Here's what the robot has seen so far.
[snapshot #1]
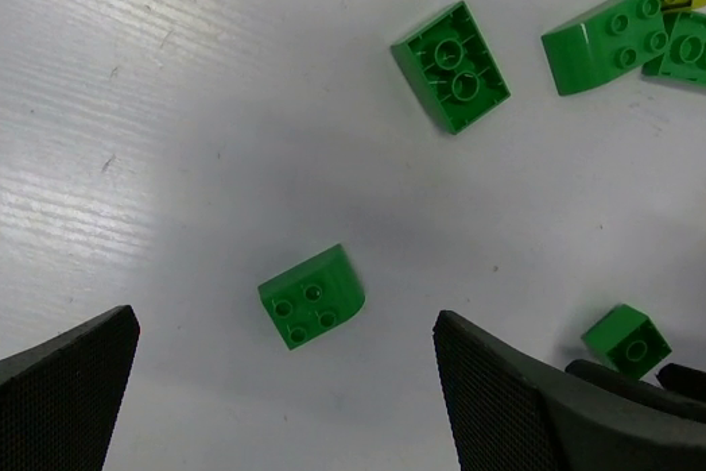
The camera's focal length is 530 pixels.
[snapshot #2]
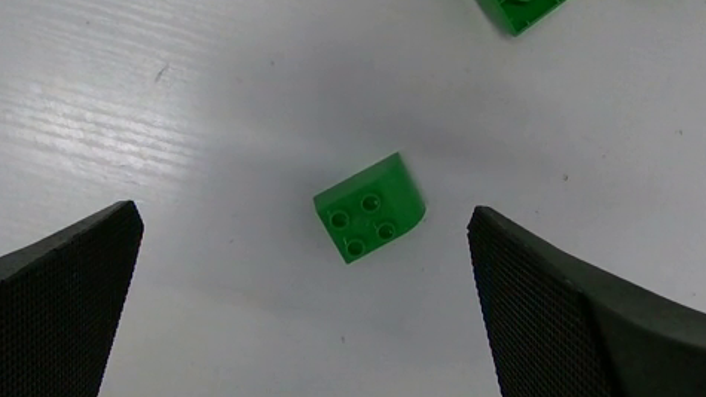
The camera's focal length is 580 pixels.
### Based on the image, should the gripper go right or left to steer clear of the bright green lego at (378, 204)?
left

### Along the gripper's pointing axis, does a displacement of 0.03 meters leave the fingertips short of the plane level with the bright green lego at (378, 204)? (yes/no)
yes

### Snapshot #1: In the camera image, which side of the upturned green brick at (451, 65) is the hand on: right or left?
left

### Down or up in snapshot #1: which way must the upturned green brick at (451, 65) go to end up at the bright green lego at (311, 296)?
down

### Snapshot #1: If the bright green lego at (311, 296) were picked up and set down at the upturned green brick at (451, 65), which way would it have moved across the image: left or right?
right

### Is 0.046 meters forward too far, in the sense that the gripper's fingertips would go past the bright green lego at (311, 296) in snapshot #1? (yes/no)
no

